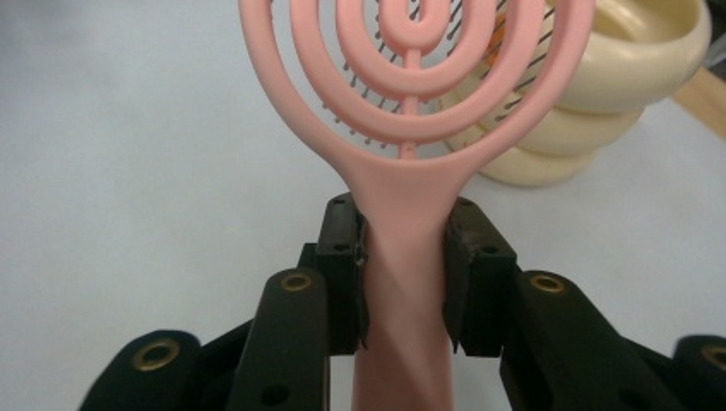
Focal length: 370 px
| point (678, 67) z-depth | 14.8 centimetres. |
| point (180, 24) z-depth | 25.6 centimetres. |
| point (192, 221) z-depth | 19.3 centimetres. |
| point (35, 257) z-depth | 17.7 centimetres. |
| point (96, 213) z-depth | 19.0 centimetres. |
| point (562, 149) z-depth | 18.5 centimetres. |
